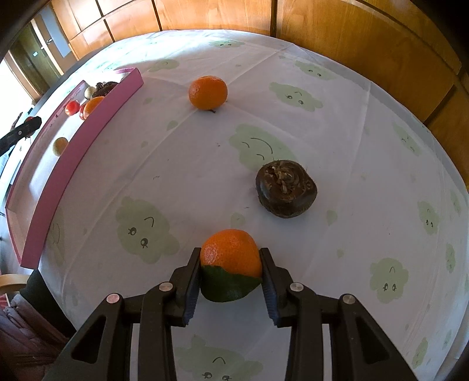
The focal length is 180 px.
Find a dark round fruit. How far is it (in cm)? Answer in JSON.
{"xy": [285, 189], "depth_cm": 11.7}
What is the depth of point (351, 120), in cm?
16.5
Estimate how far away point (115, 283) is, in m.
0.117
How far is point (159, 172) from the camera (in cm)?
14.8
